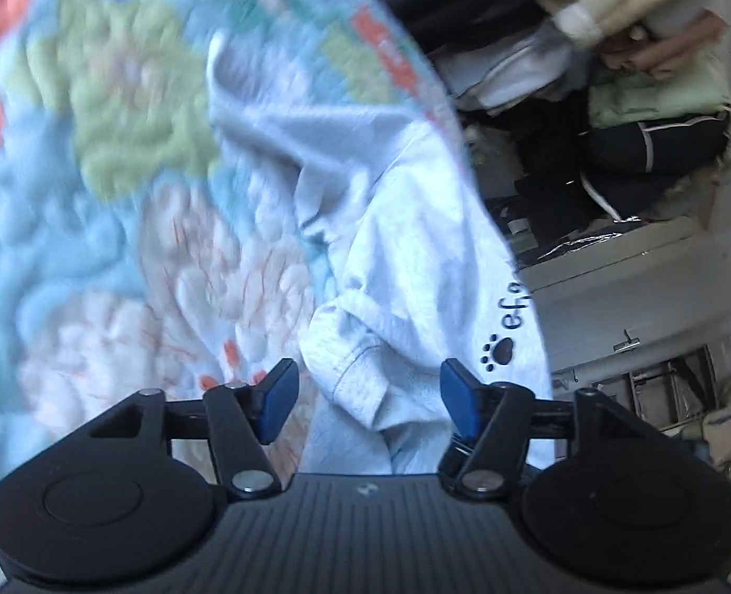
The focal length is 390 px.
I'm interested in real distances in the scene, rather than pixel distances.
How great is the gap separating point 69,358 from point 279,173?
5.87 inches

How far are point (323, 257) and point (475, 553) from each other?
0.188 meters

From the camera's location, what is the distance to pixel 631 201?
1.101 m

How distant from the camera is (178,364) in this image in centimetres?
12.9

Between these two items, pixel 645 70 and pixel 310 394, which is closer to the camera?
pixel 310 394

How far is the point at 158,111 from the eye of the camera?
5.61 inches

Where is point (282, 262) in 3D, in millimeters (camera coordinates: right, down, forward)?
(-41, -17, 192)

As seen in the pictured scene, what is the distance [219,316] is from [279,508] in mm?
108

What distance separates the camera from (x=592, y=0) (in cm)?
56.8

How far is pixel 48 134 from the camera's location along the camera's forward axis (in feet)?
0.314

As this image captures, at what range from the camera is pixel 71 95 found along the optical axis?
0.104 meters

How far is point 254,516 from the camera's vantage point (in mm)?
54

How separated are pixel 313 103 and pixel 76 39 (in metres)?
0.182

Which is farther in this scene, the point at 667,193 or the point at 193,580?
the point at 667,193

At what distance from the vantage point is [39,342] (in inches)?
3.40

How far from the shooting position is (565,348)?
2.672m

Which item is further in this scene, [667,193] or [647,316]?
[647,316]

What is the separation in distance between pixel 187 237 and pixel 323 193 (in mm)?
97

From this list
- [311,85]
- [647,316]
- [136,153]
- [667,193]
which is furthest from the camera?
[647,316]

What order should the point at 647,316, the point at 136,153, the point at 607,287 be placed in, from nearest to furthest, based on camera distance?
the point at 136,153
the point at 647,316
the point at 607,287

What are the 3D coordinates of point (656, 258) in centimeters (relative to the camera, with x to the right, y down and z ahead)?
(229.5, -27.6, 246.7)

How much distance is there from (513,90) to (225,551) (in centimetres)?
129.0

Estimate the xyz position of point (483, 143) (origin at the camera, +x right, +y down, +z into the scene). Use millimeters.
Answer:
(449, -578, 1364)
